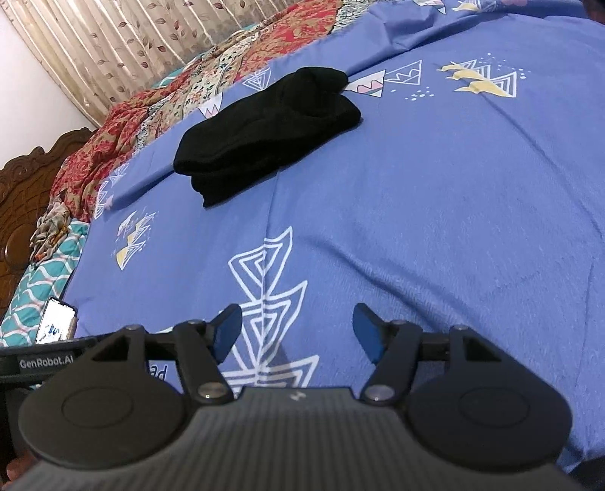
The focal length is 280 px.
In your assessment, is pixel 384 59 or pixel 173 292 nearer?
pixel 173 292

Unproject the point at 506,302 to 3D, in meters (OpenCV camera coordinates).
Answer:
(0.115, 0.032, 0.119)

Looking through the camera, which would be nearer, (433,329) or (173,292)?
(433,329)

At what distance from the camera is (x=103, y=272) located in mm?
471

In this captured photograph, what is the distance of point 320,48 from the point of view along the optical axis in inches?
18.33

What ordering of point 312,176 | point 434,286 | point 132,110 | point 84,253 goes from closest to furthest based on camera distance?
point 434,286, point 312,176, point 84,253, point 132,110

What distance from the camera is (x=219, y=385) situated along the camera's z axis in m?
0.059

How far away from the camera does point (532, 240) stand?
12.7cm

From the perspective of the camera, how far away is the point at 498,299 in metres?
0.123

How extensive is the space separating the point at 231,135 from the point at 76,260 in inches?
30.59

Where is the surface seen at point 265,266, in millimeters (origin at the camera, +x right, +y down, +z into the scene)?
(-26, 21, 244)

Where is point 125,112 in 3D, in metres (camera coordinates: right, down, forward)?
(-0.765, -0.586, 1.013)

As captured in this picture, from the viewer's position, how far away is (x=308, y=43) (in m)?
0.503

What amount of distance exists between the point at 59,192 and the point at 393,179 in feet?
4.165

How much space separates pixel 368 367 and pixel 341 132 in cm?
26.6

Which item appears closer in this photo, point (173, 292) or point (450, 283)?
point (450, 283)

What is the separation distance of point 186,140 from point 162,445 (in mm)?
405

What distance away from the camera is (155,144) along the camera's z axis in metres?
0.690

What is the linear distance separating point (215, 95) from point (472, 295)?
658 millimetres

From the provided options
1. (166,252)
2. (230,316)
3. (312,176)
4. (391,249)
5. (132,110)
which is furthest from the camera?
(132,110)

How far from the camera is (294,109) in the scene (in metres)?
0.323

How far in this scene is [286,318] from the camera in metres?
0.198

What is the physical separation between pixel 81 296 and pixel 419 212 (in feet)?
2.098
